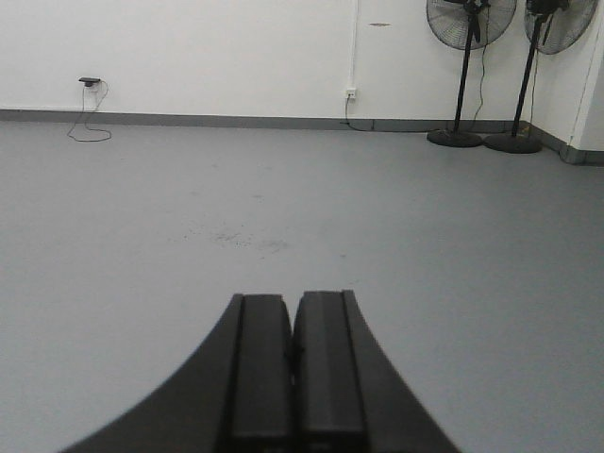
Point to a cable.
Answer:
[83,112]

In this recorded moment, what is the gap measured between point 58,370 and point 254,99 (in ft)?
8.794

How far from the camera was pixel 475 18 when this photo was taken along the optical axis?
3.175 meters

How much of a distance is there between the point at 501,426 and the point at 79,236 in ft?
5.645

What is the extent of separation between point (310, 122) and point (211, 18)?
3.433ft

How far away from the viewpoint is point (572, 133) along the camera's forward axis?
306.9 cm

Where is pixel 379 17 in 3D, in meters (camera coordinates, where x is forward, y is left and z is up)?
(3.359, -0.632, 1.354)

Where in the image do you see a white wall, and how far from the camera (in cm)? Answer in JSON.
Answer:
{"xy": [209, 48], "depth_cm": 347.6}

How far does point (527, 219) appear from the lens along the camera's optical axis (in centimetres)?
221.6

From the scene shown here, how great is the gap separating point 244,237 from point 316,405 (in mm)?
1940

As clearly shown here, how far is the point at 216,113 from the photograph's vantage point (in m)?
3.685

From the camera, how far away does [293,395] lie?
105 millimetres

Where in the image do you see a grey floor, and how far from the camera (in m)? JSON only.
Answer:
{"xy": [142, 217], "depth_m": 2.202}

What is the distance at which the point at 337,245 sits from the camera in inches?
77.16

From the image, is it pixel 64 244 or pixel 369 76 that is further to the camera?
pixel 369 76

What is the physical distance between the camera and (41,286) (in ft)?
5.503

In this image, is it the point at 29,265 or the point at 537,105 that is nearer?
the point at 29,265

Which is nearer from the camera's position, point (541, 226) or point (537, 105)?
point (541, 226)

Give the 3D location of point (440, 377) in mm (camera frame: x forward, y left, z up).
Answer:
(1289, -407, -468)

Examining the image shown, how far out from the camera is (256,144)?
3.271 meters
